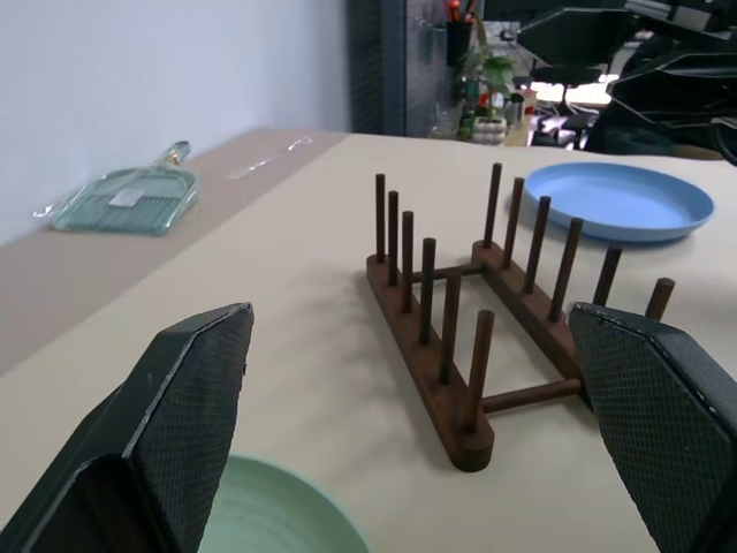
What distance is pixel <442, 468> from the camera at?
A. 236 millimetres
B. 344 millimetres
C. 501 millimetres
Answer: A. 236 millimetres
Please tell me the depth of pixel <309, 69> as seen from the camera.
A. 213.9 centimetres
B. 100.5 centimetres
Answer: B. 100.5 centimetres
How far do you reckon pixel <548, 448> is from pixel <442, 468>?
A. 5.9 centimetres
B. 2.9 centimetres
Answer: A. 5.9 centimetres
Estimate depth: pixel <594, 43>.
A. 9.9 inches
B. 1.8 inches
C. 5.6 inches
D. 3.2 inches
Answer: A. 9.9 inches
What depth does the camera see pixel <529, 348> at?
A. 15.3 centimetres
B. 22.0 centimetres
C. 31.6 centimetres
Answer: C. 31.6 centimetres
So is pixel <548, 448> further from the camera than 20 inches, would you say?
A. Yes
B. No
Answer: B. No
